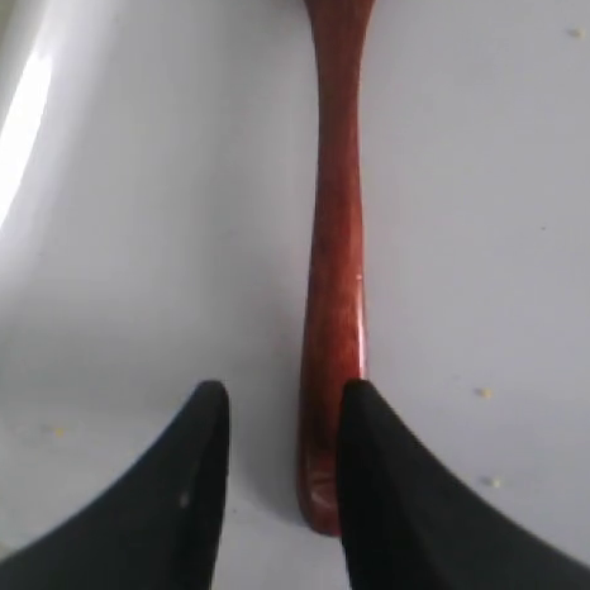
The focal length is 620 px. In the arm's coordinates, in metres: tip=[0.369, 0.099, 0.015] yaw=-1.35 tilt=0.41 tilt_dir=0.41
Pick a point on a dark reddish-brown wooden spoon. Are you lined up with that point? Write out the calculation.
Dark reddish-brown wooden spoon: pixel (339, 6)
Spot straight below the gripper: (291, 404)
Offset right in the image ~ 0.010 m
Offset up in the image ~ 0.093 m
Image right, in the arm's axes = (cos(yaw), sin(yaw)) = (cos(-1.35), sin(-1.35)) = (0.219, -0.976)
Image up, in the arm's axes = (-sin(yaw), cos(yaw)) = (0.976, 0.219)
Move = offset right * image right + offset up * image up = 0.010 * (0.219, -0.976) + 0.093 * (0.976, 0.219) = (0.093, 0.011) m
New position = tip + move = (0.369, 0.099) + (0.093, 0.011) = (0.462, 0.110) m
Length of the move = sqrt(0.093**2 + 0.011**2) = 0.094 m
Lined up (within 0.02 m)? 0.094 >= 0.02, so no
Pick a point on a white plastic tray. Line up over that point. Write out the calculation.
White plastic tray: pixel (118, 257)
Spot straight below the gripper: (291, 404)
Offset right in the image ~ -0.042 m
Offset up in the image ~ 0.033 m
Image right, in the arm's axes = (cos(yaw), sin(yaw)) = (cos(-1.35), sin(-1.35)) = (0.219, -0.976)
Image up, in the arm's axes = (-sin(yaw), cos(yaw)) = (0.976, 0.219)
Move = offset right * image right + offset up * image up = -0.042 * (0.219, -0.976) + 0.033 * (0.976, 0.219) = (0.023, 0.048) m
New position = tip + move = (0.369, 0.099) + (0.023, 0.048) = (0.392, 0.147) m
Length of the move = sqrt(0.023**2 + 0.048**2) = 0.053 m
Lined up before the move (within 0.02 m)? 0.053 >= 0.02, so no
